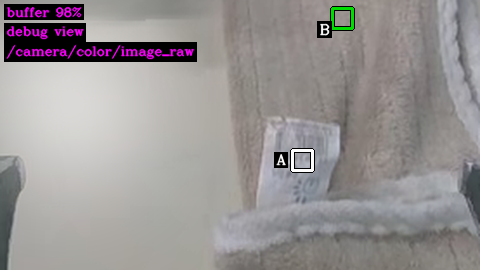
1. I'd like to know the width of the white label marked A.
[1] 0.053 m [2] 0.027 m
2
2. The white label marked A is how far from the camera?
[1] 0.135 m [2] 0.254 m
2
